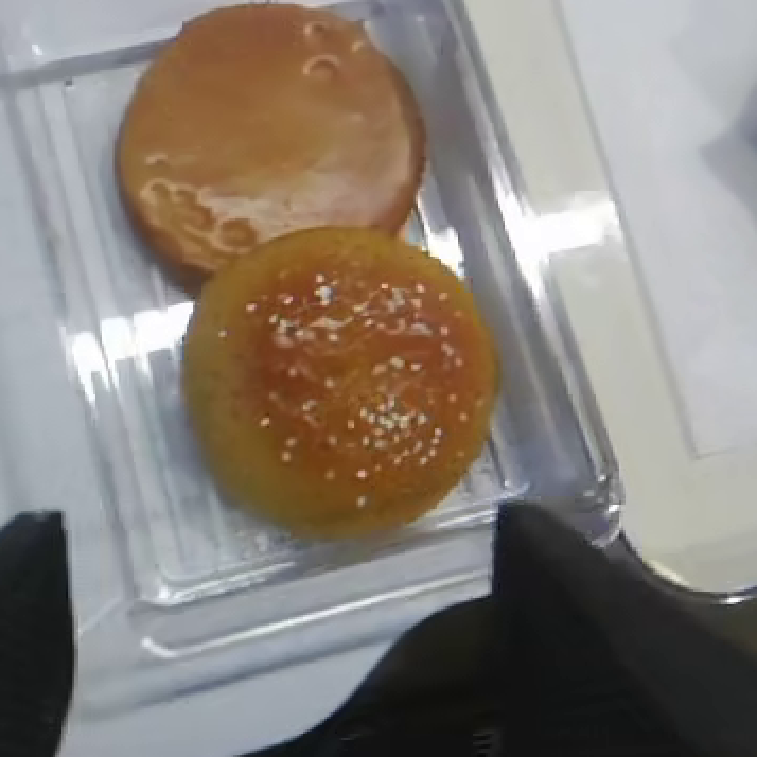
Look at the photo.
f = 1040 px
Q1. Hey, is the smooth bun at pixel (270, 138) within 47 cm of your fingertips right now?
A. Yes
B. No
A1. A

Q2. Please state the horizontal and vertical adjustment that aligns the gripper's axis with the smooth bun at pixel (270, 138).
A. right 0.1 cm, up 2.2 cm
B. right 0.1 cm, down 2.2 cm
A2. A

